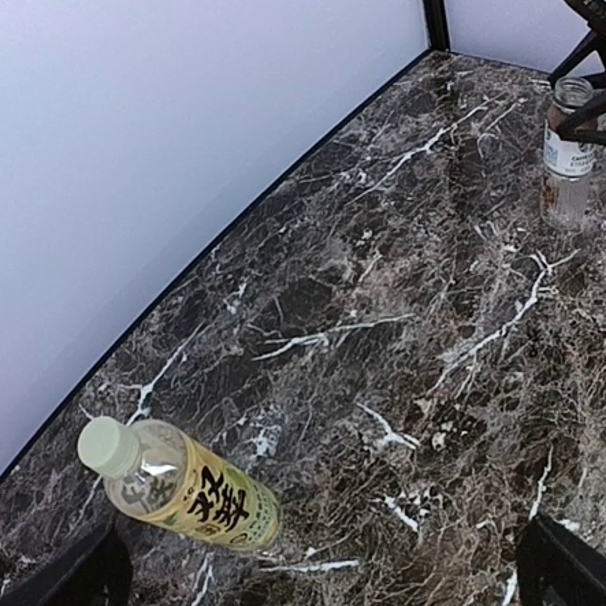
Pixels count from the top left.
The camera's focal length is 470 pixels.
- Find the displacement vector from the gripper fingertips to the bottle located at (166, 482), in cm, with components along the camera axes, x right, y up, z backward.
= (-8.4, -4.4, -14.4)
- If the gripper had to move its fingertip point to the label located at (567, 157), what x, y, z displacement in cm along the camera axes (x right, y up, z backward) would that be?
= (23.8, 19.2, -29.6)
